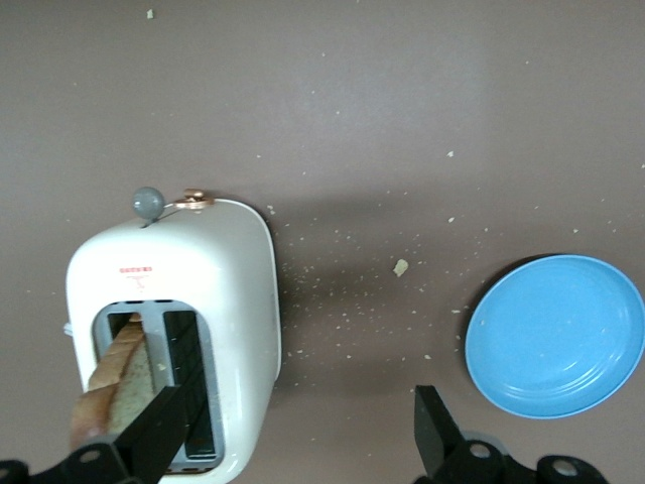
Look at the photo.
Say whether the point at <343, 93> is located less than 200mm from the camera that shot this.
no

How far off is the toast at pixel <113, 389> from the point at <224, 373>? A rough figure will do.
about 75mm

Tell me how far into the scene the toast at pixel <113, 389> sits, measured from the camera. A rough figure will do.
about 242mm

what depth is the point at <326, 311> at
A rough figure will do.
about 450mm

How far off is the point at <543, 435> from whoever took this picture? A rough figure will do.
about 484mm

